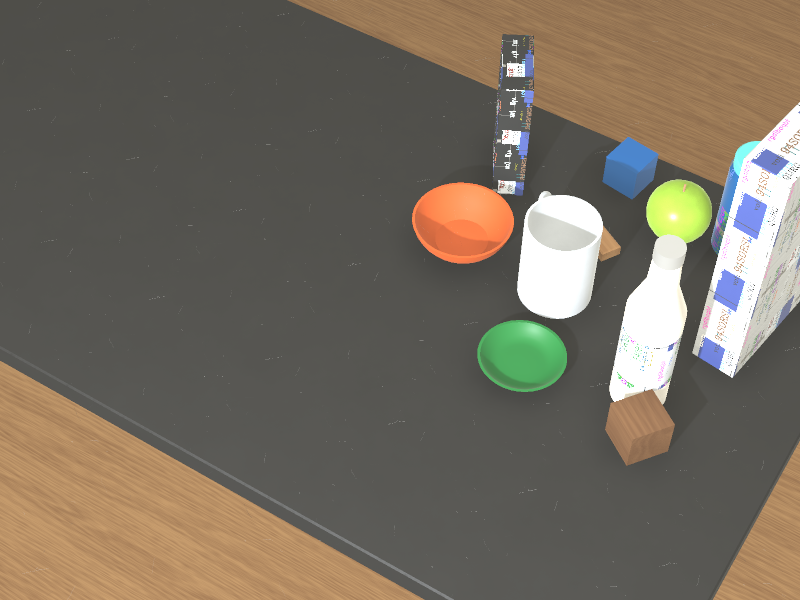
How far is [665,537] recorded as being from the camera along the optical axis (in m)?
1.484

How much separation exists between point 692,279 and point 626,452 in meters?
0.263

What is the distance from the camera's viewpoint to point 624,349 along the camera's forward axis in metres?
1.517

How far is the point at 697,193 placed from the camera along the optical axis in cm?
168.7

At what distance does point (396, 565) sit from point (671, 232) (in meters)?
0.506

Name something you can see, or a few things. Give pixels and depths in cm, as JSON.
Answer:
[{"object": "cube", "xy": [630, 167], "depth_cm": 174.2}, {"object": "mug", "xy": [556, 271], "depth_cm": 159.4}]

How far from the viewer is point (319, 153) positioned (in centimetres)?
181.1

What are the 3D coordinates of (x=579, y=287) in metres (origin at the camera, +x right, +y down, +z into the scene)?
(0.193, -0.013, 1.622)

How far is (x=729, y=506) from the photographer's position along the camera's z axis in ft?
4.943

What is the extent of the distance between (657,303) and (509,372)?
0.213 m

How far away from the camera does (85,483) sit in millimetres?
2576

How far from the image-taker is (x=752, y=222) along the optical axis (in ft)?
4.726

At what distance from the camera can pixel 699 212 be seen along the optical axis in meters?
1.680

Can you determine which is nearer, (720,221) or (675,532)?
(675,532)

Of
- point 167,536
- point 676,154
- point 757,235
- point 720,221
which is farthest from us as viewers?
point 676,154

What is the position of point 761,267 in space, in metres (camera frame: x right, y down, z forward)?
(0.351, -0.032, 1.470)

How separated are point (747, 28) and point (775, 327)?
184.1 cm

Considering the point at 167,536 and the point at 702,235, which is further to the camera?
the point at 167,536
